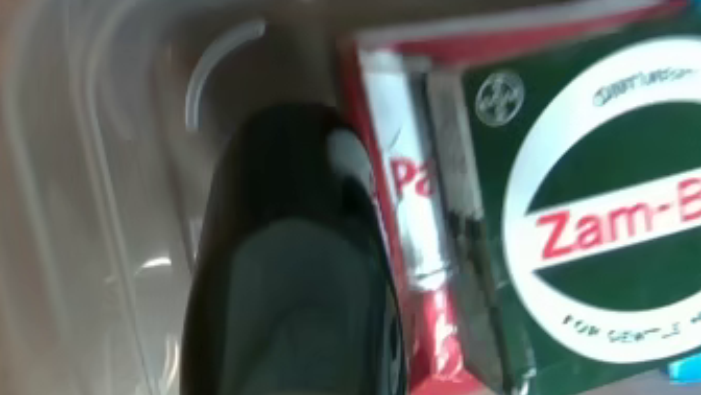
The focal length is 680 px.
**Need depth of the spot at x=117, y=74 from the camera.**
16.6 cm

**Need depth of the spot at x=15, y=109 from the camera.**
16.3 cm

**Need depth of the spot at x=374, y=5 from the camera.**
17.5 cm

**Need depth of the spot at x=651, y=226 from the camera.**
14.0 cm

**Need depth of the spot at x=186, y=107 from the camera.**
17.1 cm

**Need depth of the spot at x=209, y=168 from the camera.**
17.5 cm

